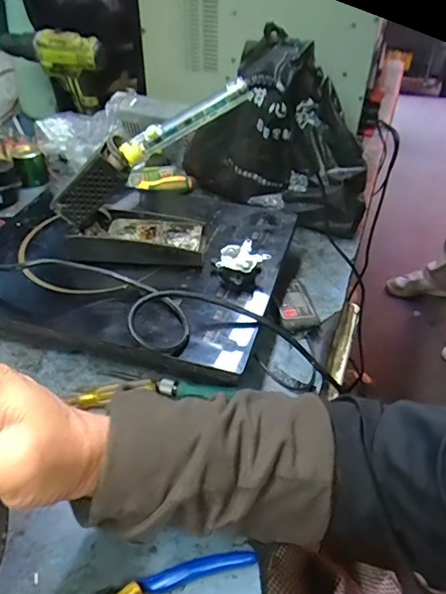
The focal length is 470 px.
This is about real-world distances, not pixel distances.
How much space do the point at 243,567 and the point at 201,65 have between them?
2.504 feet

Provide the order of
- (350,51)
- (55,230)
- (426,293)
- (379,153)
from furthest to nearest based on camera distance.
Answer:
(426,293) > (379,153) > (350,51) > (55,230)

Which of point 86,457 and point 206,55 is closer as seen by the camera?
point 86,457

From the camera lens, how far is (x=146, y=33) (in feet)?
2.684

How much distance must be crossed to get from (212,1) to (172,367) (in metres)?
0.604

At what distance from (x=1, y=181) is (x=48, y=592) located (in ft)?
2.009

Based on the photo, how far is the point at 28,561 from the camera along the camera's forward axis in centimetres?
37.2

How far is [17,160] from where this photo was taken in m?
0.803

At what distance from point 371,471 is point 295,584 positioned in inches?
14.19

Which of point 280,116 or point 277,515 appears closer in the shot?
point 277,515

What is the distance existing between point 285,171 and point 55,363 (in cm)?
43.2

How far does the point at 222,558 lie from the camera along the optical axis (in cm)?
36.6

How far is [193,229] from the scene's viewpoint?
1.941 ft

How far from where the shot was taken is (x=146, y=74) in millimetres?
860

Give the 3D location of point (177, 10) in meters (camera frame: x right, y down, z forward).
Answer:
(-0.076, -0.475, 0.778)

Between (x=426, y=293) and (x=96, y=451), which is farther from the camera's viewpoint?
(x=426, y=293)

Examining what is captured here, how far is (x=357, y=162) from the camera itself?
0.684 meters

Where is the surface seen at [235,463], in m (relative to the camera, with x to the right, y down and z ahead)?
(0.009, 0.116, 0.327)

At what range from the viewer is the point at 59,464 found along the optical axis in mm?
258

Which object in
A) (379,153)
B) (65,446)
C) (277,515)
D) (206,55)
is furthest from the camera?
(379,153)

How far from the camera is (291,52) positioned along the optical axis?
0.615 meters

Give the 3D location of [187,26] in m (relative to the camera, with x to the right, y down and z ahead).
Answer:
(-0.059, -0.454, 0.785)

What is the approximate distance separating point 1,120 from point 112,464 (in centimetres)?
99.2
